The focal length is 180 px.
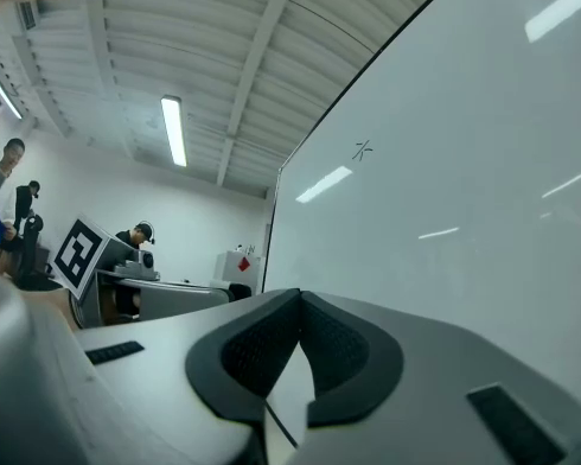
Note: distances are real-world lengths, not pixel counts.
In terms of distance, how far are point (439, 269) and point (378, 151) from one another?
0.21 meters

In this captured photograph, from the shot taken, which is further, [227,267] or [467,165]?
[227,267]

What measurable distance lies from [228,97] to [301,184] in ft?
5.86

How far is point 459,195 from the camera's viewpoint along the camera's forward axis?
0.467ft

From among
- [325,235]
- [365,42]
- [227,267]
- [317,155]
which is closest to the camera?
[325,235]

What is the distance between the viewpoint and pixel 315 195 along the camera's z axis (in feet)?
1.46

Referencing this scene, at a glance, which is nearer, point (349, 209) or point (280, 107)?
point (349, 209)

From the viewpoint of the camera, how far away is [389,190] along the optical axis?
236mm

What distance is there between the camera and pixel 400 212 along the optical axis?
215 mm

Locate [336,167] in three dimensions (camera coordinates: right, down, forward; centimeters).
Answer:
(10.3, -14.6, 38.0)

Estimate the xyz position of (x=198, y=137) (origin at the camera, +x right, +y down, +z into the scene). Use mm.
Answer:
(-1334, -1309, 2182)

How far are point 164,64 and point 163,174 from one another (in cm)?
206.1

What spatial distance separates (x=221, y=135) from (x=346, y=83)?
171.5 centimetres

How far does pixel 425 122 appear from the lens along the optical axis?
18.0 cm

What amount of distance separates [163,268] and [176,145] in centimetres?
199.3

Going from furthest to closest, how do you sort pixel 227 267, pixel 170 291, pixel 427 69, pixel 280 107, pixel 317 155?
pixel 227 267
pixel 280 107
pixel 317 155
pixel 427 69
pixel 170 291

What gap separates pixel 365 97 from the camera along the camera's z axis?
0.30m

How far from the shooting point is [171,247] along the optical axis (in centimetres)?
277.2

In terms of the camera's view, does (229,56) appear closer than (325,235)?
No

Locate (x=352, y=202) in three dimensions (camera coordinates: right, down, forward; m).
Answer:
(0.113, -0.054, 0.311)

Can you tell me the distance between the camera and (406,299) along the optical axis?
0.619ft

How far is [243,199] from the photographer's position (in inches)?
130.87

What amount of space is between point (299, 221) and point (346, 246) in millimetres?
221
